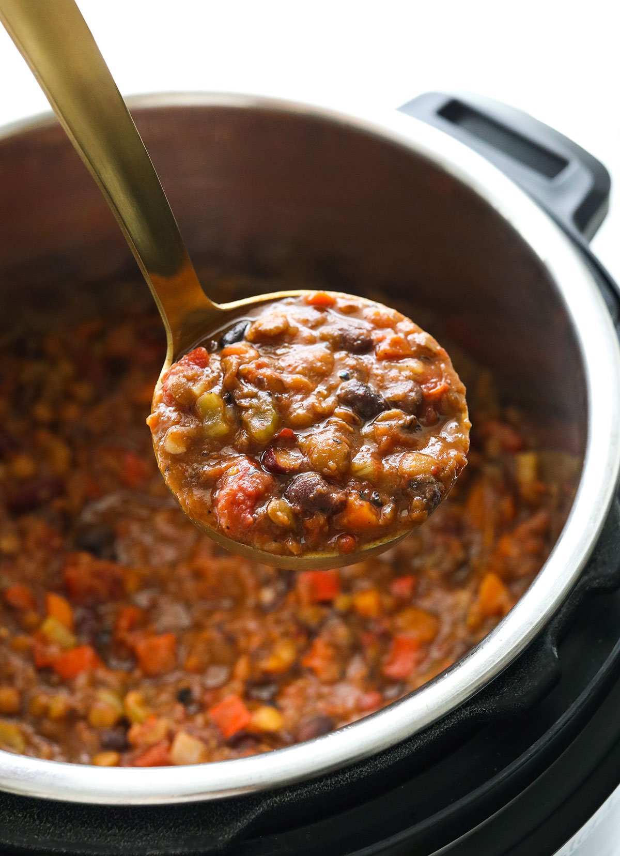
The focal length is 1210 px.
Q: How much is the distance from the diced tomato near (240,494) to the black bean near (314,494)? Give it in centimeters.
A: 2.0 cm
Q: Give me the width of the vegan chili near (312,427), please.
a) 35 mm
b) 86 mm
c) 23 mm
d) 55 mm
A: b
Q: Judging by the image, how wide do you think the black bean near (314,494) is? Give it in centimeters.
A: 0.9 cm
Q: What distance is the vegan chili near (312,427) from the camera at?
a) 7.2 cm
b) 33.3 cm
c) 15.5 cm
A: b
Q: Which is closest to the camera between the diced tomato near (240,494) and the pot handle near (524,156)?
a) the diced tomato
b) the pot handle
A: a
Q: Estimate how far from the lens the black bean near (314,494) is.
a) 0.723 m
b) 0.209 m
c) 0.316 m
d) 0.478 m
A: c
